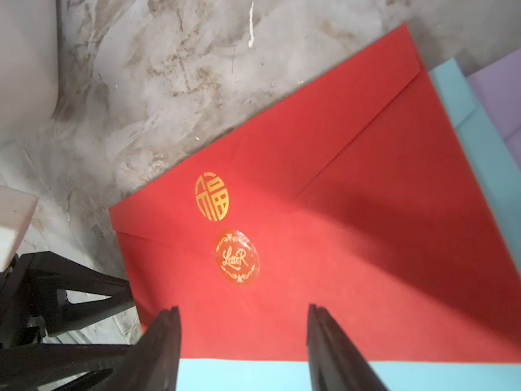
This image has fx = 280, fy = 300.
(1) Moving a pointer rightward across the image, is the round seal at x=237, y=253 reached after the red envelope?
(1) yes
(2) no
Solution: 2
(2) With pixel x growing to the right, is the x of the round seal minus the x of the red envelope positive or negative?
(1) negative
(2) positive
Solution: 1
